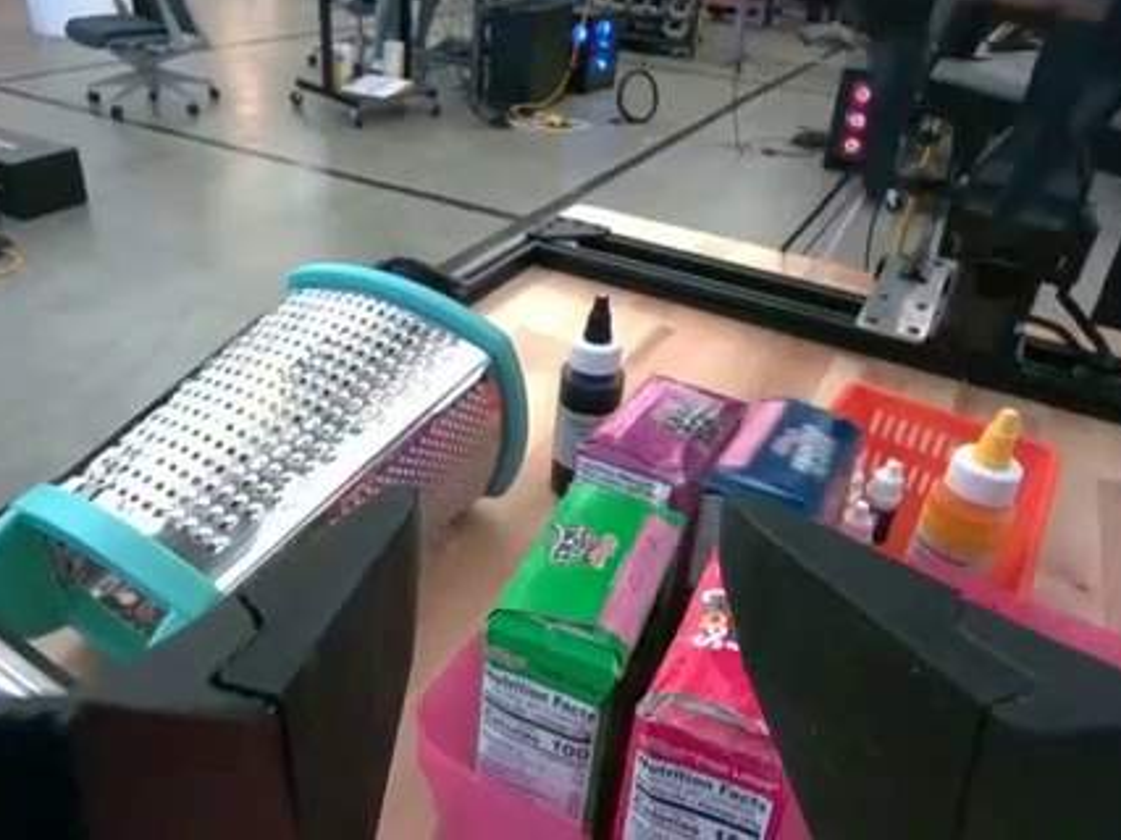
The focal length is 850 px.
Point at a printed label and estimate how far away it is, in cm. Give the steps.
Pixel: (536, 731)
Opposite edges: (481, 721), (592, 768)
Span in pixels = sqrt((592 - 481)**2 + (768 - 721)**2) = 121 px
Actual span ~ 3.5 cm
Distance = focal length * actual span / span in pixels = 850 * 3.5 / 121 = 24.6 cm
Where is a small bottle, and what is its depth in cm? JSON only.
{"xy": [888, 476], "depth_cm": 44.0}
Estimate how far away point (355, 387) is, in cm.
37.8
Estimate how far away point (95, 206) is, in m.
3.22
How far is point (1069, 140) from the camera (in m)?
0.53
